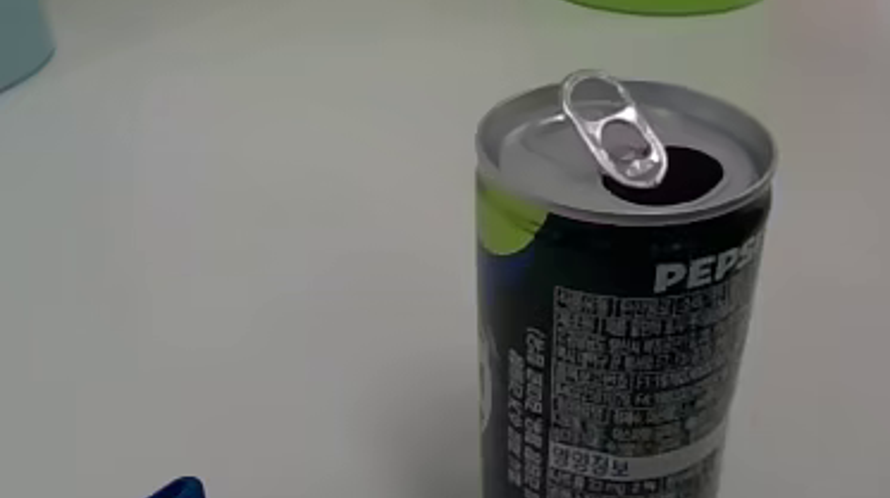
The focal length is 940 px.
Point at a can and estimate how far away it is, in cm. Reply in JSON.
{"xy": [619, 268], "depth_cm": 14.9}
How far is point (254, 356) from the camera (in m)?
0.272
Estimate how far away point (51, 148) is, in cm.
37.7
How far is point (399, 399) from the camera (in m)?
0.259
